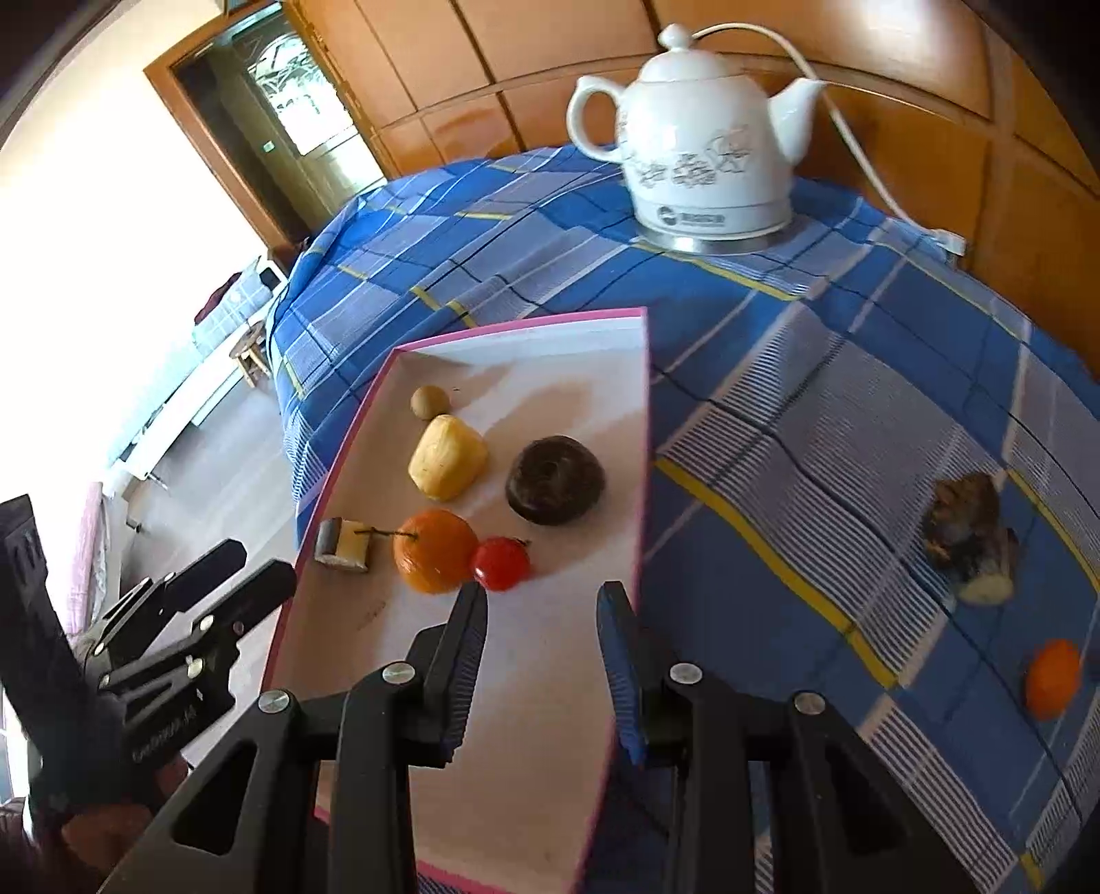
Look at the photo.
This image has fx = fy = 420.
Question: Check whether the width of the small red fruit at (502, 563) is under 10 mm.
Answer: No

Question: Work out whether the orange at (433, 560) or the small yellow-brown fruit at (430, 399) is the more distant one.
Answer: The small yellow-brown fruit

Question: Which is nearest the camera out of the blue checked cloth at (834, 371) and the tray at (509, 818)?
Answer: The tray

